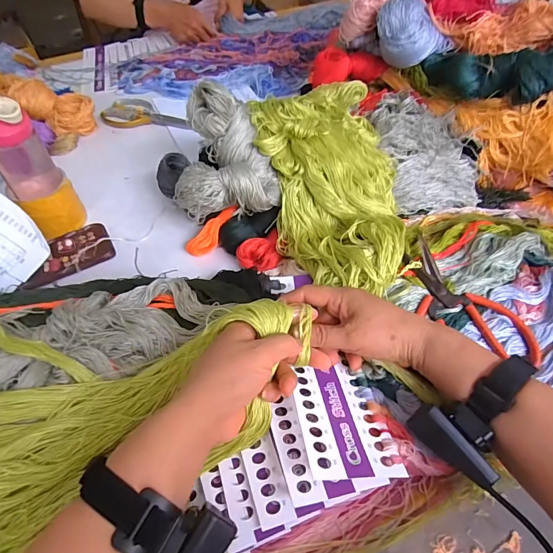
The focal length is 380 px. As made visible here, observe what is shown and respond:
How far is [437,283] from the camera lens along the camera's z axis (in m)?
0.442

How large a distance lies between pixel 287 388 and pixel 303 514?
0.324 ft

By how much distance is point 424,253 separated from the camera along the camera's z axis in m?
0.472

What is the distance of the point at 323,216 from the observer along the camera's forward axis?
0.495 metres

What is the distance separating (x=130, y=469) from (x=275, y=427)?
0.430 feet

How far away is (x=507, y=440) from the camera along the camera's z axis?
11.53 inches

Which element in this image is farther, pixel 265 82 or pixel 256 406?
pixel 265 82

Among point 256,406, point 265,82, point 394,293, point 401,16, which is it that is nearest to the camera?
point 256,406

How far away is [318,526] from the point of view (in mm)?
337

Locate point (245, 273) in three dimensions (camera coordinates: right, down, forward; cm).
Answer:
(-3.8, -0.3, 46.3)

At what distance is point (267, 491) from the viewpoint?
319 mm

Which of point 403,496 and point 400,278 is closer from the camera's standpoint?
point 403,496

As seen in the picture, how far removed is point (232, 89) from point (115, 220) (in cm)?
44.3

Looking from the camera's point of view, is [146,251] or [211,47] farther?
[211,47]

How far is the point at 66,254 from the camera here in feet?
1.785

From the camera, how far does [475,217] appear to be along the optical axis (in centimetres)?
52.2

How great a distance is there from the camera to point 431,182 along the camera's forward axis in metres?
0.560

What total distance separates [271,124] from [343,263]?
22.4 centimetres

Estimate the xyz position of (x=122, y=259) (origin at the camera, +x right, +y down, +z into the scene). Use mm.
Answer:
(-225, -25, 557)

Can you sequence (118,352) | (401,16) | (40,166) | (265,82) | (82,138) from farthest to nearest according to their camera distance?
(265,82) → (82,138) → (401,16) → (40,166) → (118,352)

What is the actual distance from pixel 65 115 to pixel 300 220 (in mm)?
529

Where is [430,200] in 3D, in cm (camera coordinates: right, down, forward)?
(22.6, -11.1, 55.9)

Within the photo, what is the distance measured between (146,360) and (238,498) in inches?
6.28
